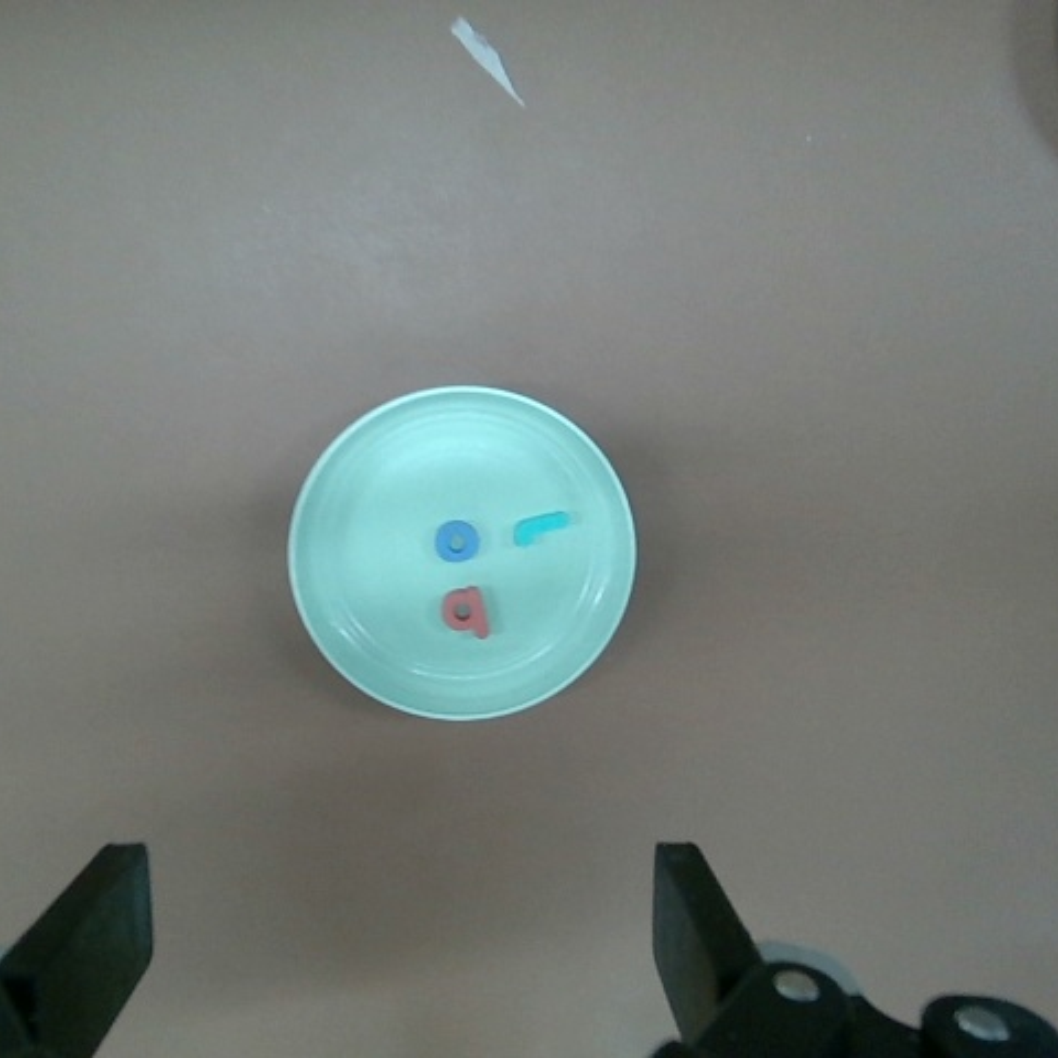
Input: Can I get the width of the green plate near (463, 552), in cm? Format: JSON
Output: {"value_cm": 19.7}
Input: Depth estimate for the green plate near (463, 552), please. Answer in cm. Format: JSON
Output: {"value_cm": 50.5}
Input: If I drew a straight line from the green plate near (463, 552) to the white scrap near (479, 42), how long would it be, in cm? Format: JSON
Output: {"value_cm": 27.7}
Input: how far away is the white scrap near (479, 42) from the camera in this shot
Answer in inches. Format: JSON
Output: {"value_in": 17.8}
